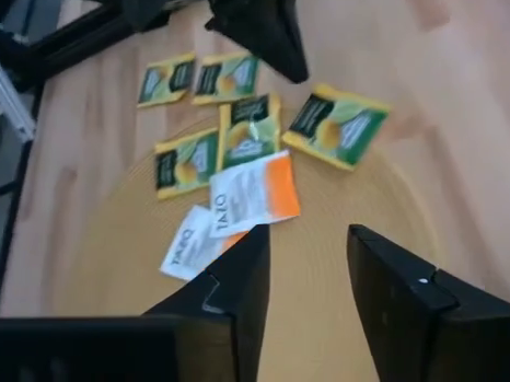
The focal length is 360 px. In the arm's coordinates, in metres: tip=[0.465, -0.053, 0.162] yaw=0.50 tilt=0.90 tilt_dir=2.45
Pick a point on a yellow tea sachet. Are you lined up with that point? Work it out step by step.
Yellow tea sachet: at (338, 123)
Going straight down, the gripper lands at: (398, 306)
Offset right in the picture ≈ -0.028 m
Offset up in the picture ≈ 0.154 m
Picture right, in the arm's axes = (cos(yaw), sin(yaw)) = (cos(0.50), sin(0.50)) = (0.878, 0.479)
Picture up, in the arm's axes = (-sin(yaw), cos(yaw)) = (-0.479, 0.878)
Move = offset right × picture right + offset up × picture up = -0.028 × (0.878, 0.479) + 0.154 × (-0.479, 0.878) = (-0.098, 0.122) m
New position = tip + move = (0.465, -0.053) + (-0.098, 0.122) = (0.367, 0.069) m
Distance to move = √((-0.098)² + 0.122²) = 0.156 m
Lined up (within 0.02 m)? 0.156 ≥ 0.02, so no
